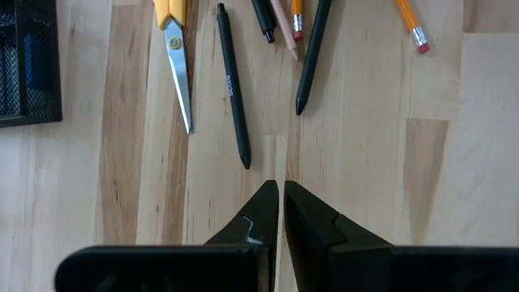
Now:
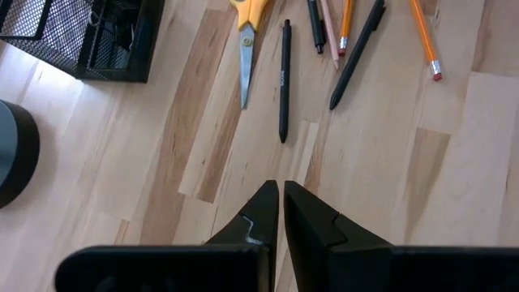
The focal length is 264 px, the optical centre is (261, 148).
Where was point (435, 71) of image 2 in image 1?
[419, 42]
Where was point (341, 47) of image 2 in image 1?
[297, 29]
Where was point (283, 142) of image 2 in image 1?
[248, 168]
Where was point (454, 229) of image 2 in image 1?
[466, 234]
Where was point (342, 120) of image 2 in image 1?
[315, 125]
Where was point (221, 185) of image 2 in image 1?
[185, 233]
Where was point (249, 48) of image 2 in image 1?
[179, 51]
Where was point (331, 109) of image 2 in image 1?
[298, 114]
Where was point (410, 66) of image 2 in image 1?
[387, 40]
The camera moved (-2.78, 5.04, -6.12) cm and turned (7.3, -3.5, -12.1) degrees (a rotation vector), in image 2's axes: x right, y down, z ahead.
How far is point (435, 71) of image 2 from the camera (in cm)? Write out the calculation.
Same point in image 1: (419, 42)
Lens distortion: small
Corrected for the turn = (419, 42) rotated by (-7.3, 3.5, 12.1) degrees = (451, 112)
Shift in y = 112 - 71 = 41 px
Pixels from centre = 112 - 148 = -36 px
Depth = (focal length * move down - pixels from centre * move ahead) / shift = (264 * 5.04 - (-36) * (-6.12)) / 41 = (1330.56 - 220.32) / 41 = 1110.24 / 41 = 27.1 cm
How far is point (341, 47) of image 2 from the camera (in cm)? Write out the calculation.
Same point in image 1: (297, 29)
Lens distortion: small
Corrected for the turn = (297, 29) rotated by (-7.3, 3.5, 12.1) degrees = (331, 77)
Shift in y = 77 - 47 = 30 px
Pixels from centre = 77 - 148 = -71 px
Depth = (focal length * move down - pixels from centre * move ahead) / shift = (264 * 5.04 - (-71) * (-6.12)) / 30 = (1330.56 - 434.52) / 30 = 896.04 / 30 = 29.9 cm
